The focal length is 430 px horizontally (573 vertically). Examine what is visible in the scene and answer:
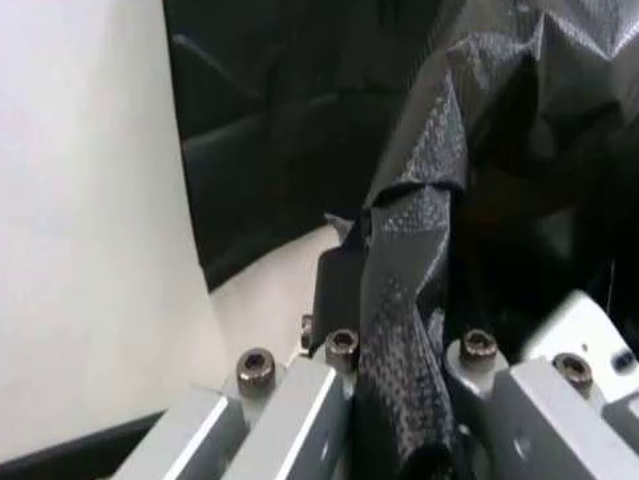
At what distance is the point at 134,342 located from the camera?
1.557 feet

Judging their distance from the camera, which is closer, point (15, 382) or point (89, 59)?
point (89, 59)

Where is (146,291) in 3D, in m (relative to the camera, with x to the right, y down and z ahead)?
(-0.176, 0.040, 0.457)

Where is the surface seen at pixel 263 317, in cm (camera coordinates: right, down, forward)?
(-6.4, 6.9, 51.9)

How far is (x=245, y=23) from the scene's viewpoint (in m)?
0.356

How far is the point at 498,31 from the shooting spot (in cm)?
11.9

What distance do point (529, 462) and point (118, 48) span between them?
0.384 metres

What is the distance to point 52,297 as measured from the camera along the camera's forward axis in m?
0.426

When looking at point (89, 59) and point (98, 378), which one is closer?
point (89, 59)

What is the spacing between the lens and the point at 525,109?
12.2 cm

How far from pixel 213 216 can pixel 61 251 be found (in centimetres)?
14.6

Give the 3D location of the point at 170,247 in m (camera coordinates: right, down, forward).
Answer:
(-0.149, 0.006, 0.447)

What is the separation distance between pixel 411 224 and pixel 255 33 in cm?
29.8

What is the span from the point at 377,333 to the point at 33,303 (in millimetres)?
434

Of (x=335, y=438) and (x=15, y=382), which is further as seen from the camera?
(x=15, y=382)

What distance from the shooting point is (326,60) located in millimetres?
400

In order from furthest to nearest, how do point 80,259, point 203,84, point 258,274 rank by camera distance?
1. point 258,274
2. point 80,259
3. point 203,84

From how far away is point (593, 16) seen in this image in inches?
4.59

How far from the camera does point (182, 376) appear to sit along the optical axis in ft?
1.679

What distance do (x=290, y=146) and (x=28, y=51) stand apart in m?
0.216

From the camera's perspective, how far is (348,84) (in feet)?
1.363

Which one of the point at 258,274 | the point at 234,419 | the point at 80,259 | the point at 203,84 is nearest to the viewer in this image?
the point at 234,419
